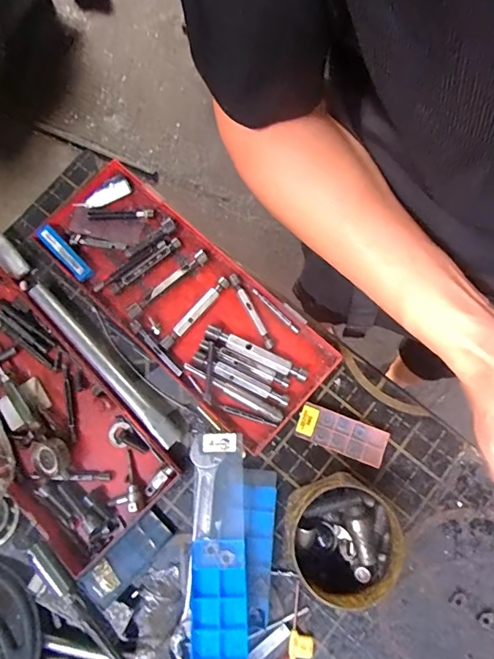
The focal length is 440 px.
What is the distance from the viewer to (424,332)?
0.909 feet

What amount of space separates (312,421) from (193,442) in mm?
136

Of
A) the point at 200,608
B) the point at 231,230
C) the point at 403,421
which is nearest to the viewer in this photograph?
the point at 200,608

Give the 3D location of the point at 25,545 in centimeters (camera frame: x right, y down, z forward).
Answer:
(-23.6, 22.9, 46.5)

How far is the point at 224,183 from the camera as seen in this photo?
1.409m

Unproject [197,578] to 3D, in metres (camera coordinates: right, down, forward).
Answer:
(-0.050, 0.255, 0.447)

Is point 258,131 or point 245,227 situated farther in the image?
point 245,227

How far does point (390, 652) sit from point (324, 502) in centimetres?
16.6

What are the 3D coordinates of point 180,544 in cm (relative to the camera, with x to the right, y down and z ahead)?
(-7.3, 23.5, 47.8)

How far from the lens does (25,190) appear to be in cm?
138.2

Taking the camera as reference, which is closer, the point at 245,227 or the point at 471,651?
the point at 471,651

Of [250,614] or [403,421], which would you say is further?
[403,421]

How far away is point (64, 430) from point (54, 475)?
0.167ft

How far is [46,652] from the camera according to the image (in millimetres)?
442

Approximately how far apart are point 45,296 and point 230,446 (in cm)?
28.7

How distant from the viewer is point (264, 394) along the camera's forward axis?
496 mm

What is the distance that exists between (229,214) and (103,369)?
97.8cm

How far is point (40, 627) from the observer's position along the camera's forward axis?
0.449 m

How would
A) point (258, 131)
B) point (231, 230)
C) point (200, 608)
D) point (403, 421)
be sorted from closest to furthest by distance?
point (258, 131), point (200, 608), point (403, 421), point (231, 230)

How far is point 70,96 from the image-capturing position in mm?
1440

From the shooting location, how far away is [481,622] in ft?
1.464

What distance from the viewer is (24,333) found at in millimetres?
528

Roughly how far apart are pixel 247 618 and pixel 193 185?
4.064ft
